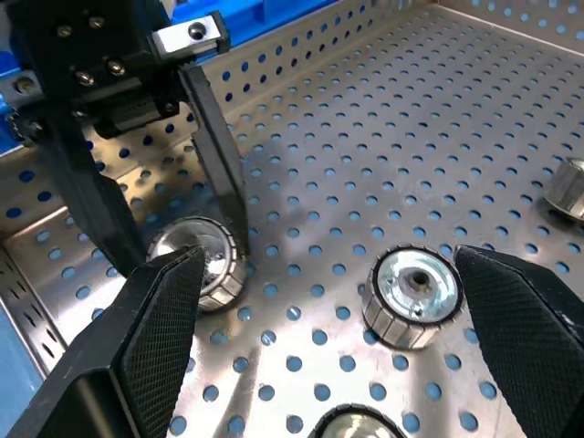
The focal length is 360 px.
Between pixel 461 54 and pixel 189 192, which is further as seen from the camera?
pixel 461 54

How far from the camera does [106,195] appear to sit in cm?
13.4

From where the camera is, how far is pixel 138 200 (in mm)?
198

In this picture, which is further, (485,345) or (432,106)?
(432,106)

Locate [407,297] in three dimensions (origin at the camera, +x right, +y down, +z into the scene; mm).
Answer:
(47, 31, 139)

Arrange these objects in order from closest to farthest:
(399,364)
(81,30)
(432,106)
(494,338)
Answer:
(494,338) < (81,30) < (399,364) < (432,106)

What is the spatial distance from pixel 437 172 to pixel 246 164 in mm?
116

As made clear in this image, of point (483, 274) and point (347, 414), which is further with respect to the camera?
point (347, 414)

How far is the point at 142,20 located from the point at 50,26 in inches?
1.09

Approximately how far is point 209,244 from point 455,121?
191 millimetres

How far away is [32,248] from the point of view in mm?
177

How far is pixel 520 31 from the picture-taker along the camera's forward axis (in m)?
0.316

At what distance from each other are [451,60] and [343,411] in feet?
0.935

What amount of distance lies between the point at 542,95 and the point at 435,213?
0.507 ft

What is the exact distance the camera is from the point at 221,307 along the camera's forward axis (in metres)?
0.157

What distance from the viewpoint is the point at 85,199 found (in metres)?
0.130

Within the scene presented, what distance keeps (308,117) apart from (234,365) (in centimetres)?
16.9

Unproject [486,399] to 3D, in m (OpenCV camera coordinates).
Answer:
(0.079, 0.071, 0.139)

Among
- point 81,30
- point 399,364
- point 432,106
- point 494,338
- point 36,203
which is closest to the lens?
point 494,338

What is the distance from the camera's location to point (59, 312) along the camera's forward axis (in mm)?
156

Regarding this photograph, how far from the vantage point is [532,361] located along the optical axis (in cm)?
6.9

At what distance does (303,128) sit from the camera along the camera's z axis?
0.237m

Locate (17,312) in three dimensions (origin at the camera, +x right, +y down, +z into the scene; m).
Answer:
(-0.108, 0.038, 0.141)
